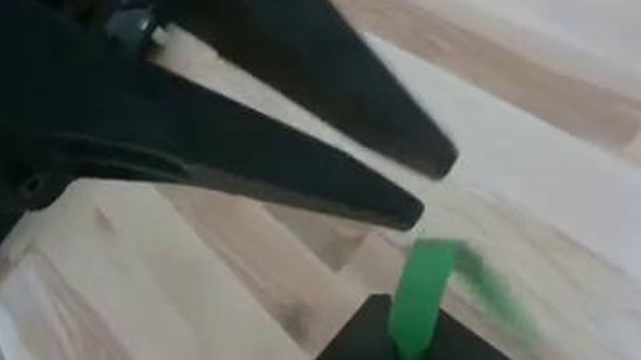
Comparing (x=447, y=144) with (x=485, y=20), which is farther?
(x=485, y=20)

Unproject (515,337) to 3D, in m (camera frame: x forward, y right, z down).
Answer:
(0.265, 0.091, 0.074)

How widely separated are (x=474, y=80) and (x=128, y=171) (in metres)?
0.26

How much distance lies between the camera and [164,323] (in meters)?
0.38

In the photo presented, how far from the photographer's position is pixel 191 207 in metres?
0.41

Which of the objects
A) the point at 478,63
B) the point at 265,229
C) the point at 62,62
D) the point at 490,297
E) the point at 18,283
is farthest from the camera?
the point at 18,283

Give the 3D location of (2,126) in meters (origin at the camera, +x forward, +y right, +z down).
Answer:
(0.079, -0.042, -0.007)

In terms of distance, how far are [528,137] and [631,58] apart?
63mm

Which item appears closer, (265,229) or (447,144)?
(447,144)

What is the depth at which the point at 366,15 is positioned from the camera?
39.6 cm

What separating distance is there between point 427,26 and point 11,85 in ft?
1.04

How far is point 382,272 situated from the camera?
313 mm

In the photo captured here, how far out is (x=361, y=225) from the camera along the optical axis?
0.33 m

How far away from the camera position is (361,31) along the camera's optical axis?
1.289 feet

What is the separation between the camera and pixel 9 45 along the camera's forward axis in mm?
79

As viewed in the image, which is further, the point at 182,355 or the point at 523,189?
the point at 182,355

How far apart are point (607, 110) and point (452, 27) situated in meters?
0.11

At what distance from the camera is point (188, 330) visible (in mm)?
366

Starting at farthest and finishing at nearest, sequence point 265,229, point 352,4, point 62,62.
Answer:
point 352,4 > point 265,229 > point 62,62

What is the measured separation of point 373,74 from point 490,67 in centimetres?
26.2

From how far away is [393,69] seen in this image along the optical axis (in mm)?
367

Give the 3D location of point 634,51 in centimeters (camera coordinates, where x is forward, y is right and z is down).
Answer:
(29.1, 15.8, -6.5)

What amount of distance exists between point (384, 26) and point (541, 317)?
0.21 m
